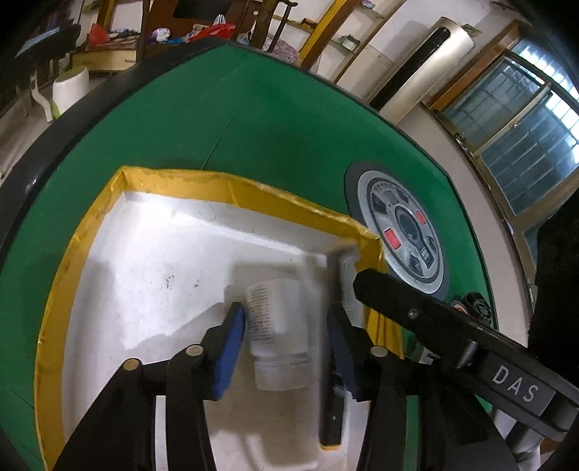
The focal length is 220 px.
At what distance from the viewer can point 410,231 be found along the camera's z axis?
10.56 inches

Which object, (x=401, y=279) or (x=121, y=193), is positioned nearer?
(x=121, y=193)

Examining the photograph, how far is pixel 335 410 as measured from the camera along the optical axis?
4.42 inches

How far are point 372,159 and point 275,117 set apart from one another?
0.169 metres

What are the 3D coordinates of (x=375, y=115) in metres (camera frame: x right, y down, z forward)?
(0.236, -0.355, 0.478)

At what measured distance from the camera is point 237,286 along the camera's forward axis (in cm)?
12.9

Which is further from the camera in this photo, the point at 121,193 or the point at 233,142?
the point at 233,142

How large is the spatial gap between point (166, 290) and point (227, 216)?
5.7 centimetres

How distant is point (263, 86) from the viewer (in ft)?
0.924

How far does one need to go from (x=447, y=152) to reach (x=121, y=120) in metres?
1.781

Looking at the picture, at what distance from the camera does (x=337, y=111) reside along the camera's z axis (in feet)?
1.161

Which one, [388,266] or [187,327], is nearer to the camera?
[187,327]

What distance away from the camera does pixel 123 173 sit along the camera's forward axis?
3.87 inches

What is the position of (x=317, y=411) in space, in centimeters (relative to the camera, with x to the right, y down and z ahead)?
(2.0, 10.4, 11.5)

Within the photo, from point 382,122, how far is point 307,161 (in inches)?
16.44

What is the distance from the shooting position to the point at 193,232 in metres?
0.129

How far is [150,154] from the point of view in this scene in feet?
0.473

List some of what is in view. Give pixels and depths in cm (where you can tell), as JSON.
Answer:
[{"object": "white tray", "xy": [145, 275], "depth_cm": 10.5}, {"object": "white bottle", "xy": [277, 326], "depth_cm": 9.8}, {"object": "black marker", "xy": [331, 359]}]
